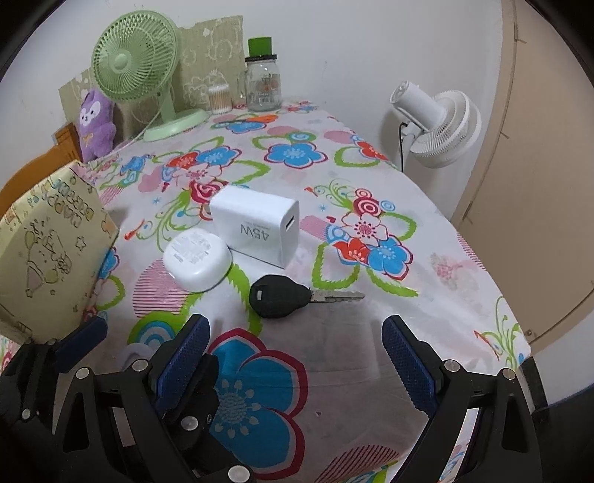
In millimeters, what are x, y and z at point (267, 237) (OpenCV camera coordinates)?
(-17, -11, 141)

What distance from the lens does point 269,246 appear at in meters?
0.147

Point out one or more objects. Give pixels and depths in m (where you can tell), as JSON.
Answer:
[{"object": "cotton-swab tub", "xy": [219, 99], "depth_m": 0.444}, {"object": "black-headed key", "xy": [280, 296], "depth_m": 0.142}, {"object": "purple plush toy", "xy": [95, 125]}, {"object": "green desk fan", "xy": [137, 67]}, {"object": "white floor fan", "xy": [434, 128], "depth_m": 0.489}, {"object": "floral tablecloth", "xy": [334, 327], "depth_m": 0.132}]

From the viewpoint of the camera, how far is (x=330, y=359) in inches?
4.69

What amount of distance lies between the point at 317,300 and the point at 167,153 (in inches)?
14.24

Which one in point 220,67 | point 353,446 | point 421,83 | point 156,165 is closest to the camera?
point 353,446

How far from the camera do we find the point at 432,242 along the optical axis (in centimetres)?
17.5

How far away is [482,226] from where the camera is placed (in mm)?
876

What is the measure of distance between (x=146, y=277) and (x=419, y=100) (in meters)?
0.697

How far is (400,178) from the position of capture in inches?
9.58

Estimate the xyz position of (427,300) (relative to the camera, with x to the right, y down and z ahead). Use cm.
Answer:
(9.3, 3.2, 13.9)

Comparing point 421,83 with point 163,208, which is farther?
point 421,83

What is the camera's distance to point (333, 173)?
0.805ft

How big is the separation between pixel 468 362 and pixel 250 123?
1.545ft

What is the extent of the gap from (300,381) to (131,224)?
226 millimetres

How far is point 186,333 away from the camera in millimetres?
91

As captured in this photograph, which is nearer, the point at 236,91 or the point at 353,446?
the point at 353,446

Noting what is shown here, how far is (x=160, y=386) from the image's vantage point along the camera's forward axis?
0.060 m
